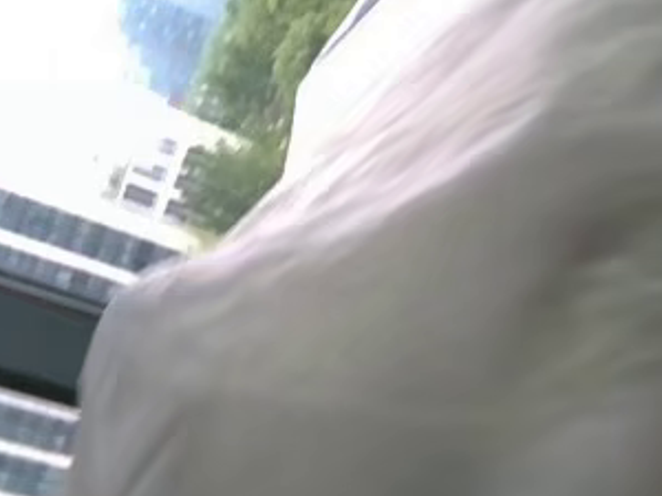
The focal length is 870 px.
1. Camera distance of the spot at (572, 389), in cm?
7.1 cm
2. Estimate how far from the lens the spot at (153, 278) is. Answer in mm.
117 mm
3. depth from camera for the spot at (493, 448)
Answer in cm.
6.9 cm
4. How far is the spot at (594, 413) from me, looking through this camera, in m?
0.068 m
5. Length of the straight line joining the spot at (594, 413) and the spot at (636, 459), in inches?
0.2 in
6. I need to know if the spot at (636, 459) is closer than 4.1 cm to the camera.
No
